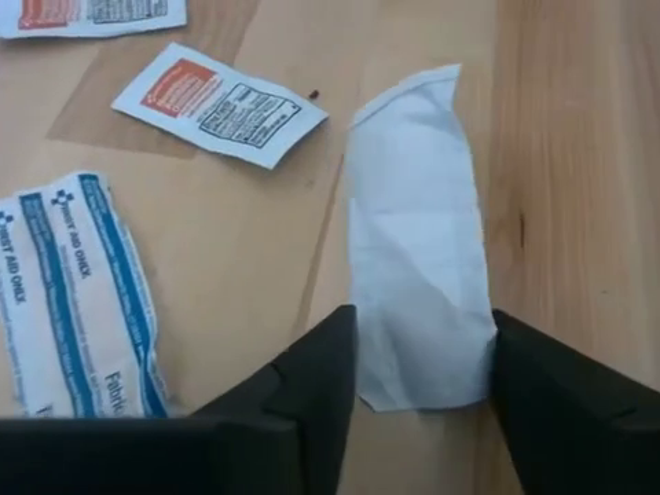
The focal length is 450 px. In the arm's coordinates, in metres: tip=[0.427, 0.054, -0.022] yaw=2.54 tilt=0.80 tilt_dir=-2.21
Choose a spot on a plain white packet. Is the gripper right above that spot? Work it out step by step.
Plain white packet: pixel (411, 234)
Spot straight below the gripper: (421, 326)
Gap right in the image ≈ -0.003 m
Gap up in the image ≈ 0.021 m
Image right, in the arm's axes = (cos(yaw), sin(yaw)) = (cos(2.54), sin(2.54)) = (-0.824, 0.566)
Image up, in the arm's axes = (-sin(yaw), cos(yaw)) = (-0.566, -0.824)
Move = gap right × image right + gap up × image up = -0.003 × (-0.824, 0.566) + 0.021 × (-0.566, -0.824) = (-0.009, -0.019) m
New position = tip + move = (0.427, 0.054) + (-0.009, -0.019) = (0.418, 0.035) m
Length of the move = √((-0.009)² + (-0.019)²) = 0.021 m
Lined up (within 0.02 m)? 0.021 ≥ 0.02, so no
